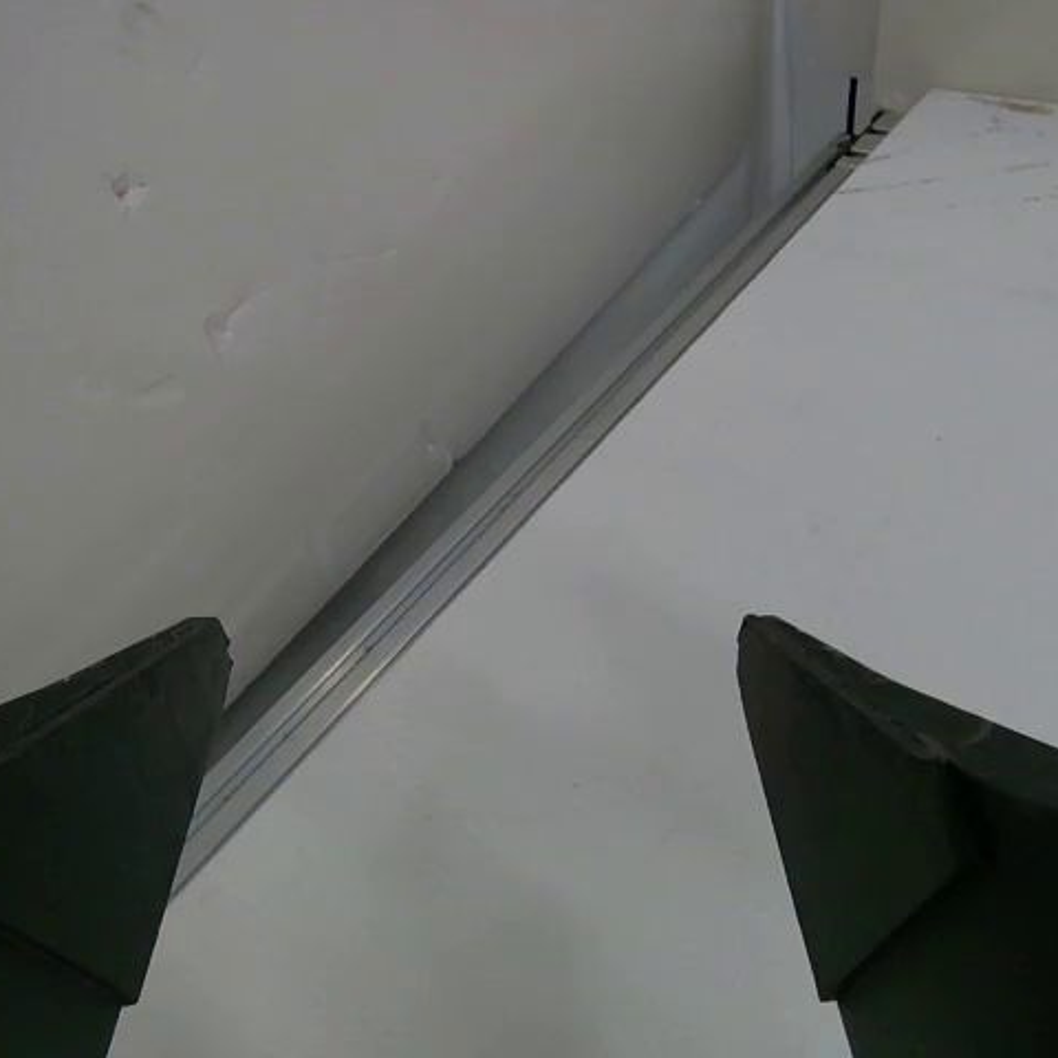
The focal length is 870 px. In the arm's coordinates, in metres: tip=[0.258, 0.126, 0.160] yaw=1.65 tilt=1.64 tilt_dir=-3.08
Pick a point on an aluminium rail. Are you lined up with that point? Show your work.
Aluminium rail: pixel (523, 463)
Spot straight below the gripper: (580, 929)
Error right in the image ≈ -0.012 m
Error up in the image ≈ 0.202 m
Image right, in the arm's axes = (cos(yaw), sin(yaw)) = (cos(1.65), sin(1.65)) = (-0.079, 0.997)
Image up, in the arm's axes = (-sin(yaw), cos(yaw)) = (-0.997, -0.079)
Move = error right · image right + error up · image up = -0.012 · (-0.079, 0.997) + 0.202 · (-0.997, -0.079) = (-0.200, -0.028) m
Goal = tip + move = (0.258, 0.126) + (-0.200, -0.028) = (0.058, 0.098) m
Length of the move = √((-0.200)² + (-0.028)²) = 0.202 m
Lined up (within 0.02 m)? 0.202 ≥ 0.02, so no
